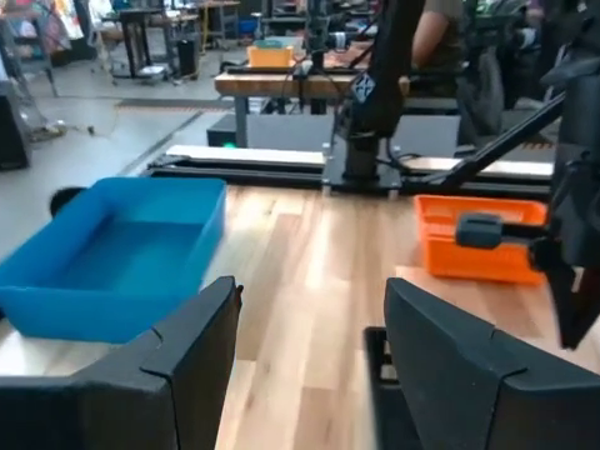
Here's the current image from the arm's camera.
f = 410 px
**900 centimeters — is point column 91, row 115 closer than that to the camera?**
yes

**depth of point column 20, row 206
Give it in centimeters.**
roughly 245 centimeters

**From this vantage point, how far off is point column 211, row 241 (centimeters)?**
roughly 48 centimeters

**How far into the scene is point column 283, row 186, counting from the camera (centimeters)?**
roughly 69 centimeters

**Estimate the camera's range to point column 255, row 386. Give it in centimeters.**
roughly 34 centimeters

**Which object has the greater depth, point column 226, row 53 or point column 169, row 113?**
point column 226, row 53

